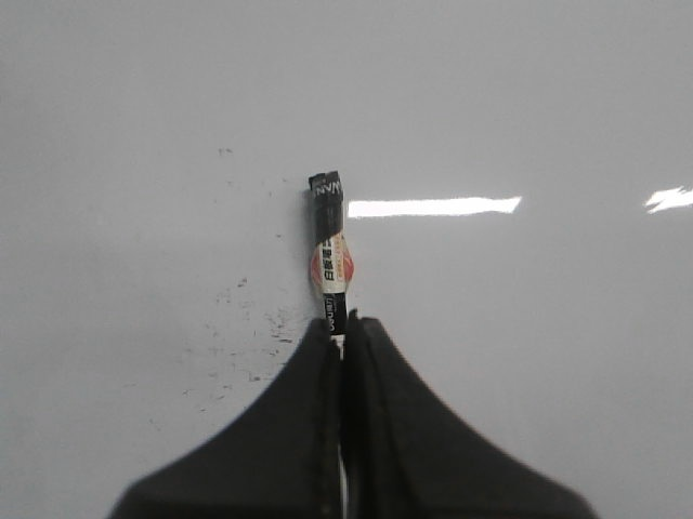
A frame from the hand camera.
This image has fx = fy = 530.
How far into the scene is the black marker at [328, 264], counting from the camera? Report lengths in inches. Depth: 13.0 inches.
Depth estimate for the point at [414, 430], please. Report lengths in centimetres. That's 7.3 centimetres.
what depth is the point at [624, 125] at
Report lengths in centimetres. 37.9 centimetres or so.
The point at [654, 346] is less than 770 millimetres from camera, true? yes
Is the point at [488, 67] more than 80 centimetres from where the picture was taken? no
